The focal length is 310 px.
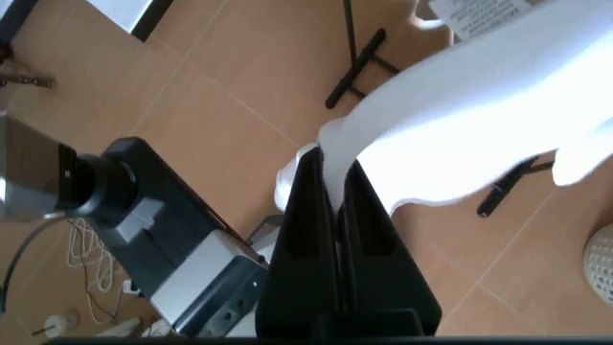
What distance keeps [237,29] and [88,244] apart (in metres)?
1.347

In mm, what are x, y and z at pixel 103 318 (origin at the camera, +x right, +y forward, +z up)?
(-999, 1551, -742)

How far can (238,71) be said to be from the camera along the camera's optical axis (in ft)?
4.860

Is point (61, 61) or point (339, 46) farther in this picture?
point (61, 61)

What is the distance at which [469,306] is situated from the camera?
1.146m

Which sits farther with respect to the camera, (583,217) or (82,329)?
(82,329)

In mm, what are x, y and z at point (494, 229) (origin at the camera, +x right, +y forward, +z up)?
(720, 1151, -217)

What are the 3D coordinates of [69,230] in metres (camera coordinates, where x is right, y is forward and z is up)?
(-1.248, 1.651, -0.317)

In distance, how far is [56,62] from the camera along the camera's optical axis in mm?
1751

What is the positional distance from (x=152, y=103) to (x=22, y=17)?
1.064 meters

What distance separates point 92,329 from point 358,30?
1.933 meters

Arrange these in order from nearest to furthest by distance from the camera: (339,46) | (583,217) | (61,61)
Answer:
1. (583,217)
2. (339,46)
3. (61,61)

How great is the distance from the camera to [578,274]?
1076 millimetres

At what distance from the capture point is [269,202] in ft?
4.518

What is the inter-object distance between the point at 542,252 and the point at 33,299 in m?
2.406

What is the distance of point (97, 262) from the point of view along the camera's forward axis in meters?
1.592

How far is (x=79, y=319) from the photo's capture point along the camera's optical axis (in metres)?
1.583

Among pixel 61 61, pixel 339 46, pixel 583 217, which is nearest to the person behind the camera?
pixel 583 217

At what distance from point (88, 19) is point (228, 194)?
52.18 inches

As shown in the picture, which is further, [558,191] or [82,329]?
[82,329]

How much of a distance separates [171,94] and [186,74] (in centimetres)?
12.3

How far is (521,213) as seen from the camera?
1.135m

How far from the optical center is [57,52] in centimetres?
175.6
